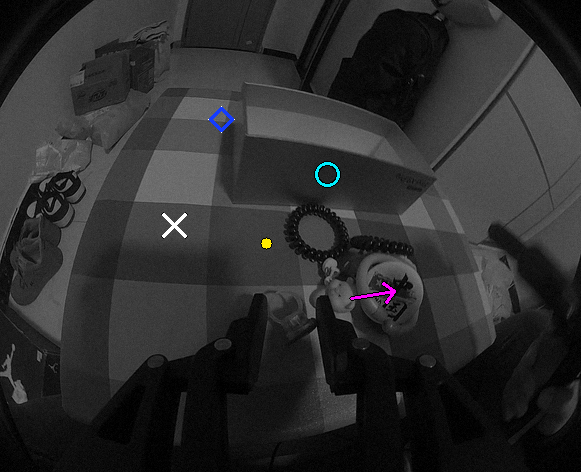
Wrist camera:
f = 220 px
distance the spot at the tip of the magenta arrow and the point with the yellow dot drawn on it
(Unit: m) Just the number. 0.093
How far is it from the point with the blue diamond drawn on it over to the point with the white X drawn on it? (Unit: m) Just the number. 0.152
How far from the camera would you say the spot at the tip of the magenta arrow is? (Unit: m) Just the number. 0.127
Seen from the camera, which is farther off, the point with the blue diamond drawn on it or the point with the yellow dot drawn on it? point with the blue diamond drawn on it
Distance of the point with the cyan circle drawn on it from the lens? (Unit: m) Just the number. 0.156
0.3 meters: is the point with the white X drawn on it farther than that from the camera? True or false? false
